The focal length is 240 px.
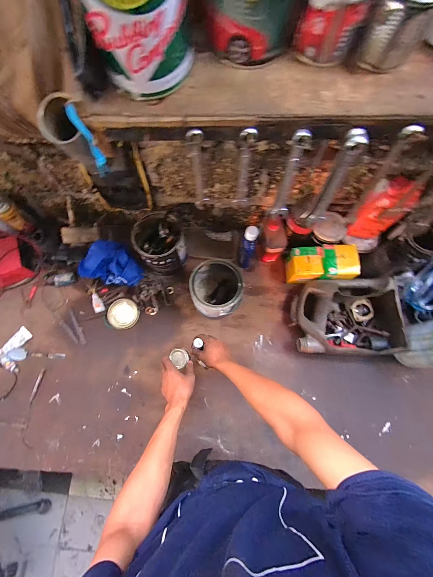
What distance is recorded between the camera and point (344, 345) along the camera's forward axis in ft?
2.490

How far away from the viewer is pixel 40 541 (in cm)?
107.0

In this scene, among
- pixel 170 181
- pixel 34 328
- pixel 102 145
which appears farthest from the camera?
pixel 34 328

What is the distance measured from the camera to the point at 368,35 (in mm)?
308

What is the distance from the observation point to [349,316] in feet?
2.589

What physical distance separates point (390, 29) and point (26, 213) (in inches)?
38.57

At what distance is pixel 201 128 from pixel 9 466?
3.206ft

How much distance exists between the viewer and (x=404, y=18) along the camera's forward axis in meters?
0.286

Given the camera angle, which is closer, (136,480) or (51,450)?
(136,480)

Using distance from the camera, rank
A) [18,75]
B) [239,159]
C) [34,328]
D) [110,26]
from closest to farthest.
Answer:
[110,26]
[18,75]
[239,159]
[34,328]

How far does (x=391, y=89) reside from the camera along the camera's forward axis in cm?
32.4

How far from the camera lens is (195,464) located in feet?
1.652

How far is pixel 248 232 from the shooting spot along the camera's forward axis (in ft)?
2.302

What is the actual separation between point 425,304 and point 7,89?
1133 mm

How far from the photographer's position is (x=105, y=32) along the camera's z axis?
0.254 m

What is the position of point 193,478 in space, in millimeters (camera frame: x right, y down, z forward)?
(-46, 380, 451)

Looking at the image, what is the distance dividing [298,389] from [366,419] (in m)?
0.215

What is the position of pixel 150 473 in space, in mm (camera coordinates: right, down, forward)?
(-117, 327, 397)

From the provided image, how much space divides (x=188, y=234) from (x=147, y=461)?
711mm

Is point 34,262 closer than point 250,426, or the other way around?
point 250,426

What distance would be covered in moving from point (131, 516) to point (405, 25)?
0.707 m

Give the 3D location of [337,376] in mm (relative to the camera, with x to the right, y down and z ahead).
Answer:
(384, 285, 767)
